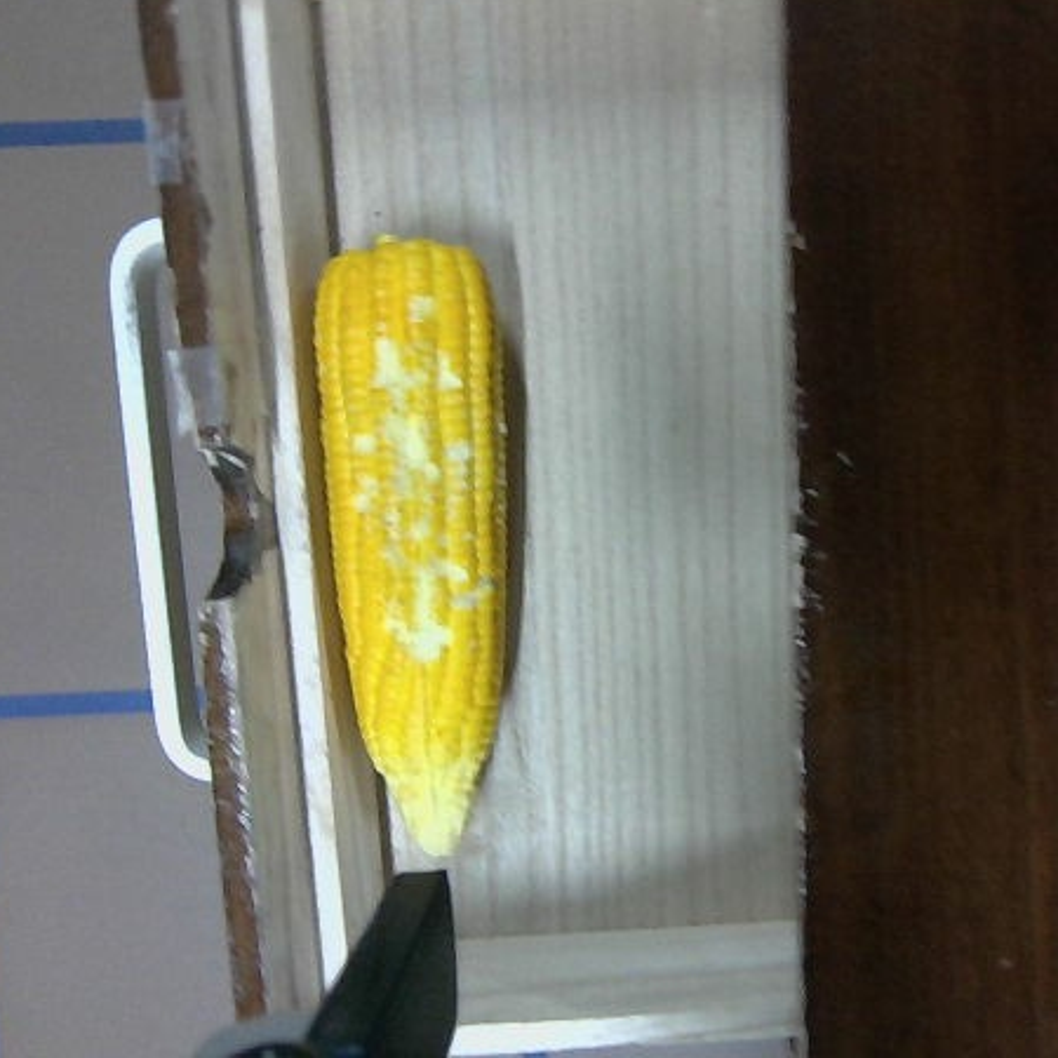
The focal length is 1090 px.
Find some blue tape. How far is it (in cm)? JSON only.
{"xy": [92, 130], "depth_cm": 44.6}
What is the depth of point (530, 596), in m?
0.347
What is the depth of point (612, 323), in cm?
33.9
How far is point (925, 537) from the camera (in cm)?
25.9
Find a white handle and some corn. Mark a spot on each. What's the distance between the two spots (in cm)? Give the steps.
White handle: at (139, 288), depth ≈ 31.2 cm
Corn: at (407, 346), depth ≈ 29.2 cm
Difference in the image plane ≈ 8.5 cm
Depth difference = 31.2 - 29.2 = 2.0 cm
Straight-line distance = √(difference in the image plane² + depth difference²) = √(8.5² + 2.0²) = 8.7 cm
